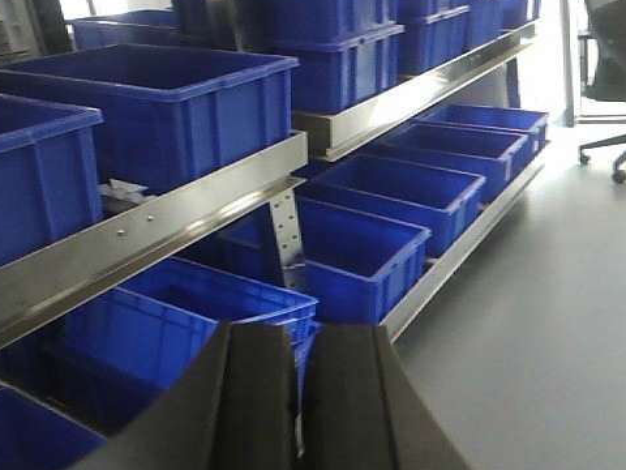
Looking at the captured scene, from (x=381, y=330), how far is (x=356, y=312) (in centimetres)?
145.3

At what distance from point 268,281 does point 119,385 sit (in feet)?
1.399

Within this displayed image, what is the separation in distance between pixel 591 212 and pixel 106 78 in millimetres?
2064

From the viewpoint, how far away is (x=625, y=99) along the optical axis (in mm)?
2955

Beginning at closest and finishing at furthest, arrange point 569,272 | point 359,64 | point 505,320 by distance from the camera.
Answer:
1. point 359,64
2. point 505,320
3. point 569,272

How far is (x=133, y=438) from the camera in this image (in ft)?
0.270

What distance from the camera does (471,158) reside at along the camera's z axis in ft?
7.610

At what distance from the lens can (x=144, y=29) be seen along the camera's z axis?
1534 millimetres

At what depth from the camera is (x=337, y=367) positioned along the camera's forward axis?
10.3 cm

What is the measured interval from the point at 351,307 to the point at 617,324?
815 mm

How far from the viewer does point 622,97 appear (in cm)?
297.0

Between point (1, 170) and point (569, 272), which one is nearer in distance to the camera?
point (1, 170)

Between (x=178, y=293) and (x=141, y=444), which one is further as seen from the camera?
(x=178, y=293)

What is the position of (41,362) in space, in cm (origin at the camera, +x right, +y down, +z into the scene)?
(-55.9, 26.2, 131.3)

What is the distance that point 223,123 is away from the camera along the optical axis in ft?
3.525

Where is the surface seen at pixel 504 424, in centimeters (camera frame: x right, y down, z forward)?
(43.9, 43.8, 152.9)

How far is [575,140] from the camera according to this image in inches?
144.15

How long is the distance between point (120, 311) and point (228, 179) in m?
0.327

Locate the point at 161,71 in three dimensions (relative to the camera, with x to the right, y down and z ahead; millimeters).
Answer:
(-312, -337, 1308)

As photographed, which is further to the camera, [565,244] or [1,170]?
[565,244]

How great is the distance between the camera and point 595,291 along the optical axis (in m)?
2.054

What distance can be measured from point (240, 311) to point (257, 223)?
0.198m

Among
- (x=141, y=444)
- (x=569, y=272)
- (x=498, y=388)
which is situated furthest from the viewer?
(x=569, y=272)
